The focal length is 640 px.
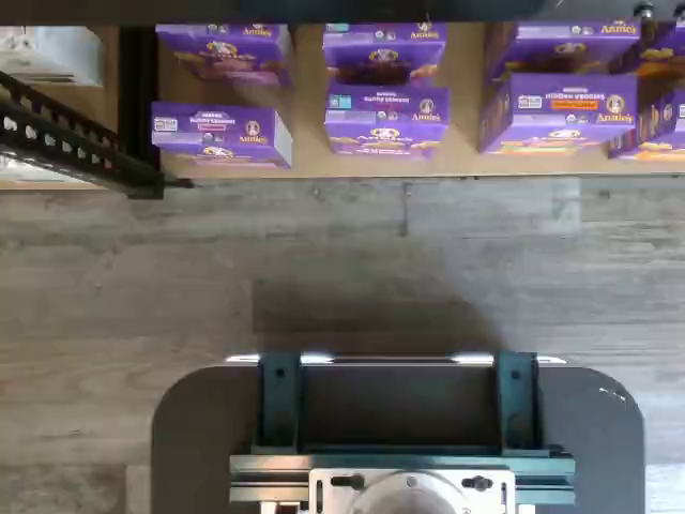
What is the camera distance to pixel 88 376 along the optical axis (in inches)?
40.20

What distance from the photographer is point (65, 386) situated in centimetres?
102.3

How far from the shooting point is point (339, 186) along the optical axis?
1.003 meters

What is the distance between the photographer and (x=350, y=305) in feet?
3.299

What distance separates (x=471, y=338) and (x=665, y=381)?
0.983 ft

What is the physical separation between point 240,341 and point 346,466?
45.1 cm

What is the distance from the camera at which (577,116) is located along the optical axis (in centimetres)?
72.0

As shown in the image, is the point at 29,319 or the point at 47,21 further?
the point at 29,319

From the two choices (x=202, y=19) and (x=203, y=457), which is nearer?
(x=202, y=19)

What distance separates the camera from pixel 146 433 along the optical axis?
1.020 metres

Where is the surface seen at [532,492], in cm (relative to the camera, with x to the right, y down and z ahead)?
(16.8, 20.8, 60.5)

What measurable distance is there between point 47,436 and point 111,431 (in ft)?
0.337

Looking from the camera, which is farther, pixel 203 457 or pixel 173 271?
pixel 173 271

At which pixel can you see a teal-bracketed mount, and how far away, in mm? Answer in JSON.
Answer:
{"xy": [280, 405], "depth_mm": 649}

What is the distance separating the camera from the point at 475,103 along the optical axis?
0.923 metres

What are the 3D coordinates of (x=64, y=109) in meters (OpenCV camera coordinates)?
(-0.293, -0.162, 0.665)

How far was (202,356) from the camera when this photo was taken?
1014 mm

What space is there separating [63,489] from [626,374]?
896 millimetres
